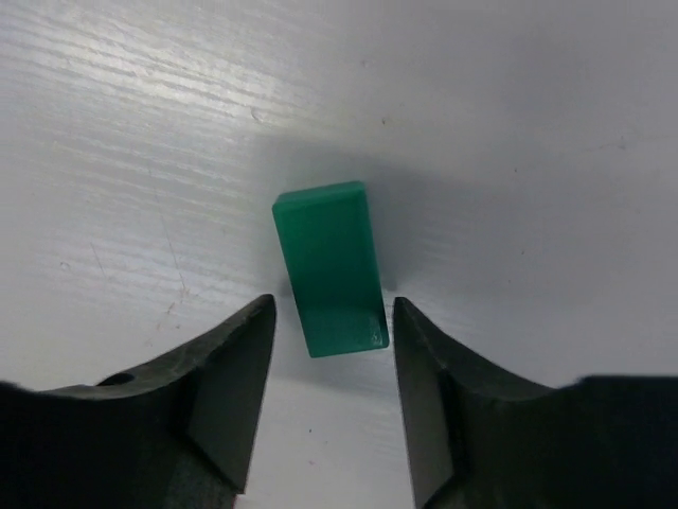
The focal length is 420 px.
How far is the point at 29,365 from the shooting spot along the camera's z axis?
0.170 m

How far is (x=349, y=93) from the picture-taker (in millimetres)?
132

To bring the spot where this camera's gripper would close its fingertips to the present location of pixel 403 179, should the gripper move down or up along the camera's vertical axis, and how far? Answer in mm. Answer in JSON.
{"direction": "up", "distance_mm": 44}

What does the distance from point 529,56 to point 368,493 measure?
0.202m

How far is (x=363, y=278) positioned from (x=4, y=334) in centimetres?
14.6

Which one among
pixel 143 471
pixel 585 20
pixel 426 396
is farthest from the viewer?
pixel 585 20

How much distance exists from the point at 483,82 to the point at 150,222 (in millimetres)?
122

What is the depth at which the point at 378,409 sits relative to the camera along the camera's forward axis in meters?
0.184

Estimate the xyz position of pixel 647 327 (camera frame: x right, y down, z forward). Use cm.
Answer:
(12.4, 3.1, 17.0)

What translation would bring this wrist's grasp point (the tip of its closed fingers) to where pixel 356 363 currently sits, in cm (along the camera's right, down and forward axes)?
(0.9, 2.7, 2.4)

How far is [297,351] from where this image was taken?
0.170 m

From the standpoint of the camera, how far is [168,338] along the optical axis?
0.166 m

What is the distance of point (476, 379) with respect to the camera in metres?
0.076

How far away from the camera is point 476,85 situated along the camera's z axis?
0.435 ft

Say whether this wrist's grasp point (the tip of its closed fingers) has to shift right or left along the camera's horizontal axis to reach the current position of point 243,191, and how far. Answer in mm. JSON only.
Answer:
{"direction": "left", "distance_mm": 31}

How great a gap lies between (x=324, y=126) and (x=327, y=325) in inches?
2.69

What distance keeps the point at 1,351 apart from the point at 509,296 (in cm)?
20.5

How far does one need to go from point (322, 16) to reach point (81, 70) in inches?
3.01

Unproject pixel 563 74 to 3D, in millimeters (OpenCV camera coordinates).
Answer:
(69, -57, 132)

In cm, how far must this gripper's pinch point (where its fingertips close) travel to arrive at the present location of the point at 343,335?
1.2

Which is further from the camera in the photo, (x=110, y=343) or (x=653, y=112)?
(x=110, y=343)

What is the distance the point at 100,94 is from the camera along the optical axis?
0.427ft

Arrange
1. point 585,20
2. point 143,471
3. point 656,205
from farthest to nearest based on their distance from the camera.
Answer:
point 656,205 → point 585,20 → point 143,471

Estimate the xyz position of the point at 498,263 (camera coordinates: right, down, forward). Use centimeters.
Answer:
(5.7, 0.5, 15.7)

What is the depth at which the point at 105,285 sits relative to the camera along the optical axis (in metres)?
0.156

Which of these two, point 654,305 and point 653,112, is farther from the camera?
point 654,305

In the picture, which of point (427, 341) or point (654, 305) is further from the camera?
point (654, 305)
